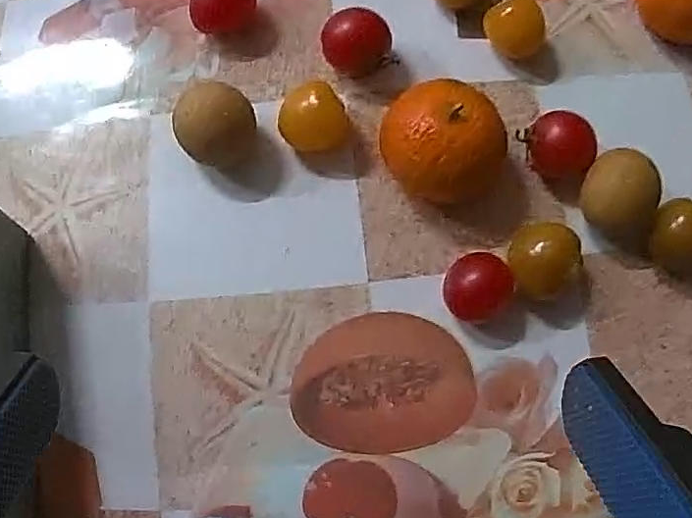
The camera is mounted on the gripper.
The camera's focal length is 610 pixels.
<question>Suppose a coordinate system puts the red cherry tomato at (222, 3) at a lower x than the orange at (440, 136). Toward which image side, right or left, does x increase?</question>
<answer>Right</answer>
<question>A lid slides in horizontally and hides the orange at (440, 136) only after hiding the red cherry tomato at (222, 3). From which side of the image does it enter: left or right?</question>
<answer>Left</answer>
